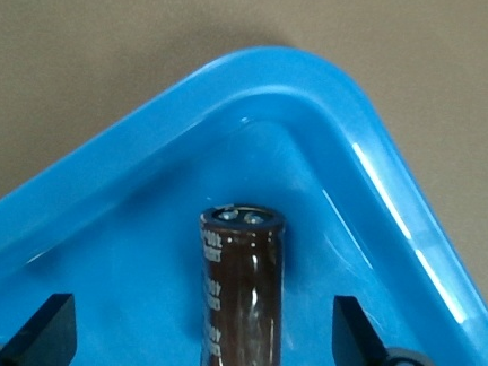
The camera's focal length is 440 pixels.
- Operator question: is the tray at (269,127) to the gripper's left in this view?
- no
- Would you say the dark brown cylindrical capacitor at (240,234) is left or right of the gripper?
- right
